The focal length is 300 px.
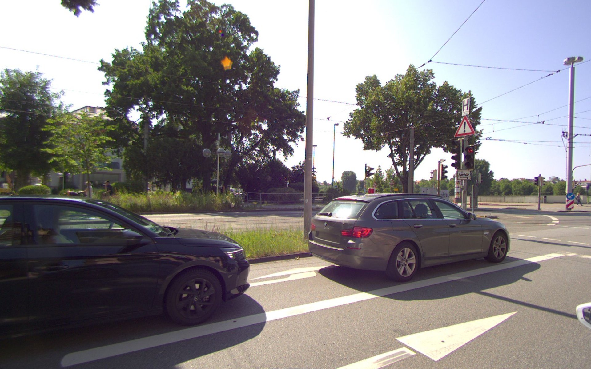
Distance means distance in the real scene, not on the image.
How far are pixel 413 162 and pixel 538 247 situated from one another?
2689 centimetres

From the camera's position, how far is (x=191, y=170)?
24381 mm

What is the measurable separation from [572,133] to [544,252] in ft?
87.0

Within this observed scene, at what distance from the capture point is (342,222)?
204 inches

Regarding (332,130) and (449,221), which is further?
(332,130)

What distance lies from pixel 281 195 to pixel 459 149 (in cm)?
2177

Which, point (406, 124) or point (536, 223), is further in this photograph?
point (406, 124)

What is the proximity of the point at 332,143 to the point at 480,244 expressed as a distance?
4318 cm

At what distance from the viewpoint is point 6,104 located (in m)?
31.4

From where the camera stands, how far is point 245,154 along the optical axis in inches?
1721

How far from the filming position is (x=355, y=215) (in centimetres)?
518

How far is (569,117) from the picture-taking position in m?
26.6

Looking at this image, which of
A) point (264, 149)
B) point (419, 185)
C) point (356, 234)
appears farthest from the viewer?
point (264, 149)

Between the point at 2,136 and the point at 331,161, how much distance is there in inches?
1611

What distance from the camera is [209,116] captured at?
3046 cm

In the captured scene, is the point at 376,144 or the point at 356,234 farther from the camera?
the point at 376,144

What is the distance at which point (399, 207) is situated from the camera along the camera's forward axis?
539 cm

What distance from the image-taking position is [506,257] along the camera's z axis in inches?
270

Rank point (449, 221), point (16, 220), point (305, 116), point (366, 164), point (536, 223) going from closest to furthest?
point (16, 220) → point (449, 221) → point (305, 116) → point (536, 223) → point (366, 164)

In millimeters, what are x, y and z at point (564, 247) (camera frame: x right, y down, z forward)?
(7148, 1558, 8137)

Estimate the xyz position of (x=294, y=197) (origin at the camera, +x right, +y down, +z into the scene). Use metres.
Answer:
(-0.27, 0.84, 24.91)

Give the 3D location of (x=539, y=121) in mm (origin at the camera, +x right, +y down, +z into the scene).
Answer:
(12911, -3367, 16184)

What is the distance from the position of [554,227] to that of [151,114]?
1432 inches
